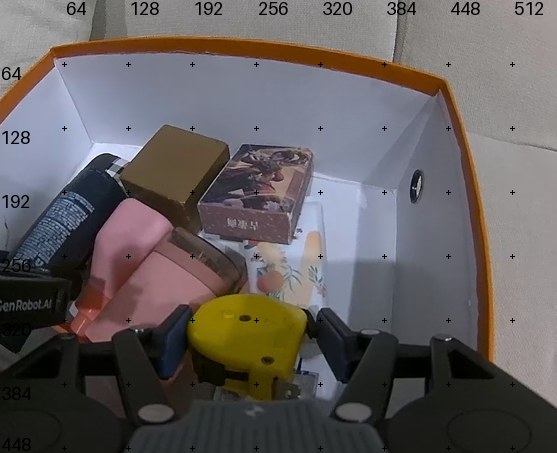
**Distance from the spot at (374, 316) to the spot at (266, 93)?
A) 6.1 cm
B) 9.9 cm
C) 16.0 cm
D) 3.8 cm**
C

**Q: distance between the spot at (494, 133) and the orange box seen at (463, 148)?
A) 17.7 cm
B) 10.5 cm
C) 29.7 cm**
C

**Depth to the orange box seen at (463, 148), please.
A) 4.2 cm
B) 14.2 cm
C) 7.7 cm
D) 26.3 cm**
B

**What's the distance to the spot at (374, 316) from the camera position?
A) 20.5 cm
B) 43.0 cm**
A

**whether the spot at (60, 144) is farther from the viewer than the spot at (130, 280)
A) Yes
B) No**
A

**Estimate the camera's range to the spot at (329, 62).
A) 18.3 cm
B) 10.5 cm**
A

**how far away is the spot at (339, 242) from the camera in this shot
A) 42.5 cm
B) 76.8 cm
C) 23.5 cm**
C

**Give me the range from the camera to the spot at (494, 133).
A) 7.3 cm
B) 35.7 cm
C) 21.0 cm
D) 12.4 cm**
B

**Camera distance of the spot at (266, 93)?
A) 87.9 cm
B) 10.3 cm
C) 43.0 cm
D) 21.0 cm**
D

